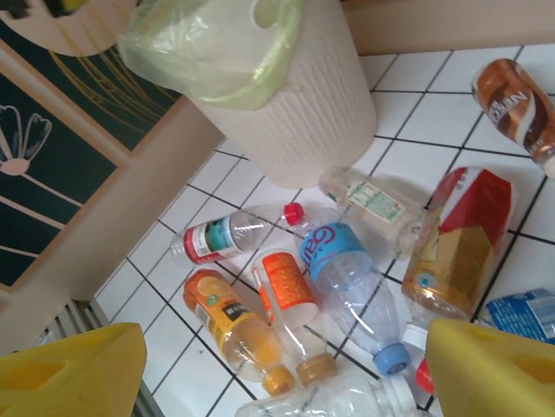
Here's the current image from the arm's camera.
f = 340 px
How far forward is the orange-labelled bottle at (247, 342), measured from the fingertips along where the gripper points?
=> 21.3 cm
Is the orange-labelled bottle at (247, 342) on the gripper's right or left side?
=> Left
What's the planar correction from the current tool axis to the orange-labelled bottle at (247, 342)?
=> 3.6 cm to the left, 23.3 cm down
